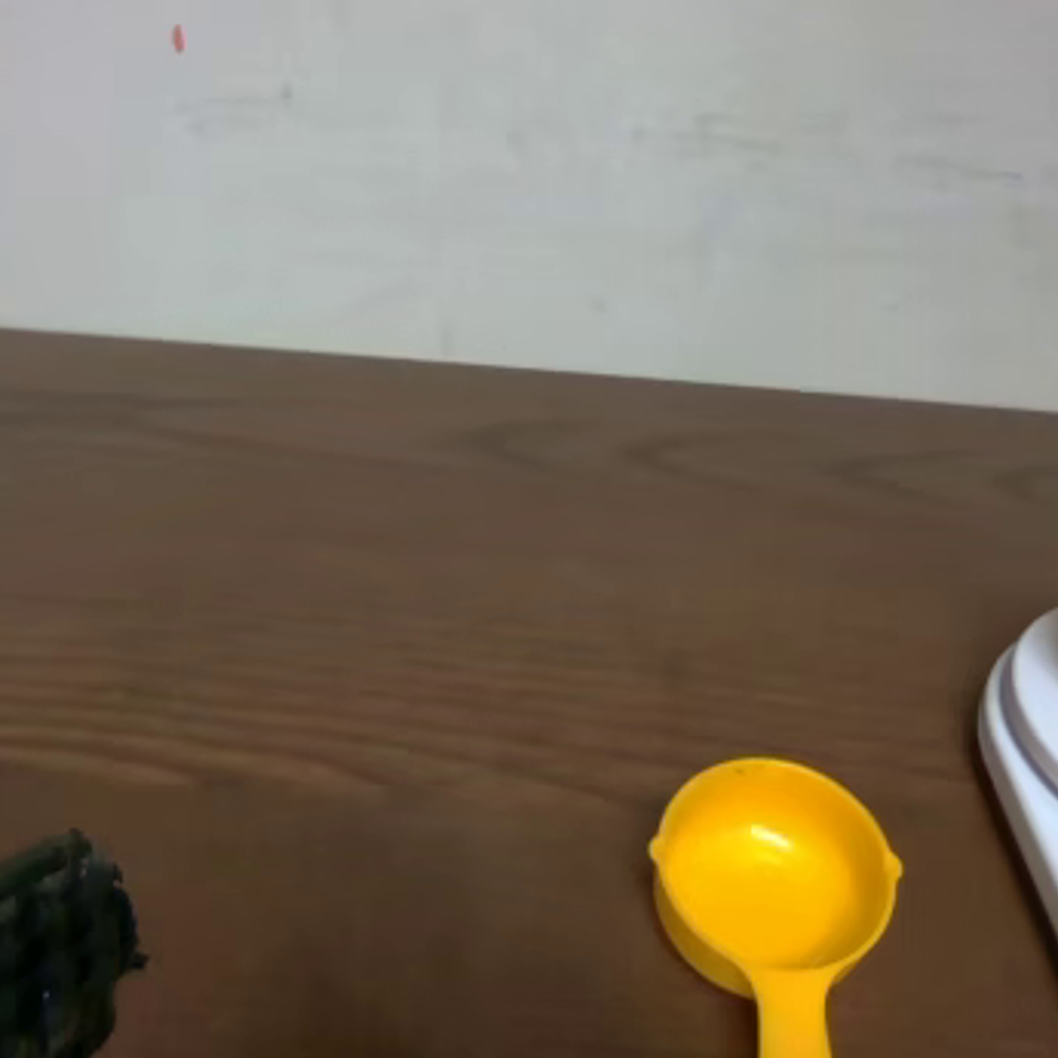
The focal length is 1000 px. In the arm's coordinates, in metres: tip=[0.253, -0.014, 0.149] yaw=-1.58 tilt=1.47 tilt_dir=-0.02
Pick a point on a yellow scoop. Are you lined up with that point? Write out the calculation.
Yellow scoop: at (771, 854)
Spot straight below the gripper: below the image
Error right in the image ≈ 0.062 m
Error up in the image ≈ 0.140 m
Image right, in the arm's axes = (cos(yaw), sin(yaw)) = (cos(-1.58), sin(-1.58)) = (-0.009, -1.000)
Image up, in the arm's axes = (-sin(yaw), cos(yaw)) = (1.000, -0.009)
Move = error right × image right + error up × image up = 0.062 × (-0.009, -1.000) + 0.140 × (1.000, -0.009) = (0.139, -0.063) m
New position = tip + move = (0.253, -0.014) + (0.139, -0.063) = (0.392, -0.077) m
Length of the move = √(0.139² + (-0.063)²) = 0.153 m
Lined up (within 0.02 m)? 0.153 ≥ 0.02, so no
